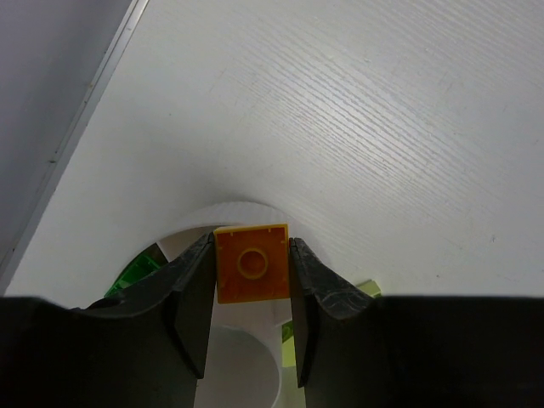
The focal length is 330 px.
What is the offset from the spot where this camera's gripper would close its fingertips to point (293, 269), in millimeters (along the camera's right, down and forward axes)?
(16, 6, -27)

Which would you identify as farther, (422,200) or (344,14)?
(422,200)

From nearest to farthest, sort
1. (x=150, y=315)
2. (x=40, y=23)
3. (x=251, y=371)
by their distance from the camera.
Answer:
(x=150, y=315)
(x=251, y=371)
(x=40, y=23)

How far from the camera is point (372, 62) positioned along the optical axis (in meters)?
0.243

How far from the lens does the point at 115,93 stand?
0.254 meters

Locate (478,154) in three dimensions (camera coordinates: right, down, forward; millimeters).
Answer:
(164, -41, 253)

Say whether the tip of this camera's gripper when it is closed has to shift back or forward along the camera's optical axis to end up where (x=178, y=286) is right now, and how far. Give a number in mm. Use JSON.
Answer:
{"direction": "back", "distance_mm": 61}

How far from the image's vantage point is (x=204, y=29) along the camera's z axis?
0.795ft

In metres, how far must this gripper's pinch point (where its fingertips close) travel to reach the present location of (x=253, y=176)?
0.120

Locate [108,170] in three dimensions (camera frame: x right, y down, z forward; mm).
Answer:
(-126, -29, 265)

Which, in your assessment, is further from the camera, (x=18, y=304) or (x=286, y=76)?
(x=286, y=76)

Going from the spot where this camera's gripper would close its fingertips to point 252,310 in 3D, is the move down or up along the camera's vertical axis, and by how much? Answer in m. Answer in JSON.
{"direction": "down", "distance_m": 0.036}

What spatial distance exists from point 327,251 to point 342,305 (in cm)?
20.2

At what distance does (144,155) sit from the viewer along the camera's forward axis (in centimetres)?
26.2

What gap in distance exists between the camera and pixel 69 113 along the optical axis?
27.7 cm

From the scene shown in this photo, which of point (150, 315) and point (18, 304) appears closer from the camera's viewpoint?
point (18, 304)

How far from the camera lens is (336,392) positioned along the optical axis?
2.51 inches

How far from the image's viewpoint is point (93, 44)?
0.868ft

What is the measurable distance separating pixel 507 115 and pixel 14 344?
30.8cm

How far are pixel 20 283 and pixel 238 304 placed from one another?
23.4cm

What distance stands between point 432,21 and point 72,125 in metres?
0.289

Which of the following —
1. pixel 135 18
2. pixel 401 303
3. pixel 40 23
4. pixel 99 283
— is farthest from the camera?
pixel 99 283

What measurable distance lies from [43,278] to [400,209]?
0.305 metres

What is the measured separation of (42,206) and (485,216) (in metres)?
0.365

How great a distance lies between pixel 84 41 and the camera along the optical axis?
0.258 m

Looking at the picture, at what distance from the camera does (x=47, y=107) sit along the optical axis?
0.264 metres

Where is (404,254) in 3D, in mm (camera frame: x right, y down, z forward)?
(113, 38, 271)
